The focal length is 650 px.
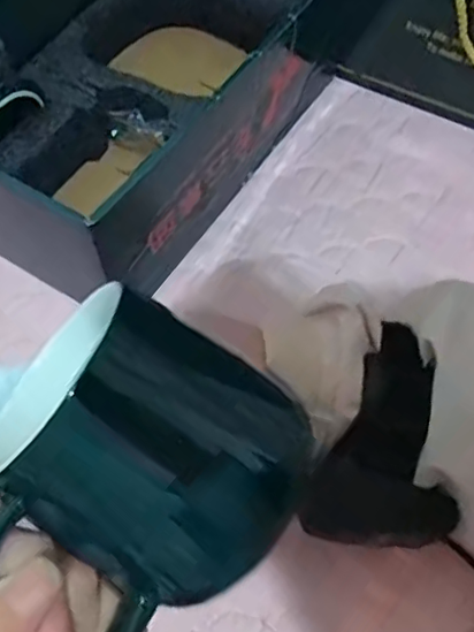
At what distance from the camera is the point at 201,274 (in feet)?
1.372

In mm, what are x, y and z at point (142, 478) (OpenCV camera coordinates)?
(-30, 52, 205)

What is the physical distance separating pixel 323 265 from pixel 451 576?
198mm

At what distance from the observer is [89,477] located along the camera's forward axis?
19.8 centimetres

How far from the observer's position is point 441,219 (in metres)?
0.450

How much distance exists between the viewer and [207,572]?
212 millimetres

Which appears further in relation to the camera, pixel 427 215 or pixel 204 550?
pixel 427 215

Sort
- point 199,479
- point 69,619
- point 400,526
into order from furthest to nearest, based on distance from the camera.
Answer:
point 400,526 > point 199,479 > point 69,619

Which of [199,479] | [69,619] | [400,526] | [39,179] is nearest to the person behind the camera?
[69,619]

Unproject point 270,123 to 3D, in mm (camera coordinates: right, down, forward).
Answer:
(22, -128, 445)

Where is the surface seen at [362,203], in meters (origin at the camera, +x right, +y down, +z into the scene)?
(0.086, -0.077, 0.456)

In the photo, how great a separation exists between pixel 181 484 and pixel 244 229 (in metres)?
0.261

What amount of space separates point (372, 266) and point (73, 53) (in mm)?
251

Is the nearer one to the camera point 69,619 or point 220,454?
point 69,619

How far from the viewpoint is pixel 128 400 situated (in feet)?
0.666

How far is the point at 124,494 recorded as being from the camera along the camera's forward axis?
20.2 centimetres

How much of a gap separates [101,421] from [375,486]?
5.72 inches

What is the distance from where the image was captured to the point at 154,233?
0.383m

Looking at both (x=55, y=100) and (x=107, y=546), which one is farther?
(x=55, y=100)

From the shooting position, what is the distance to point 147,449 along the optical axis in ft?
0.674

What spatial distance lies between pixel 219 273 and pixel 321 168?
118mm

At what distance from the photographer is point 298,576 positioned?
0.327 m

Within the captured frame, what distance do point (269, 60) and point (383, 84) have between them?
13.1 centimetres
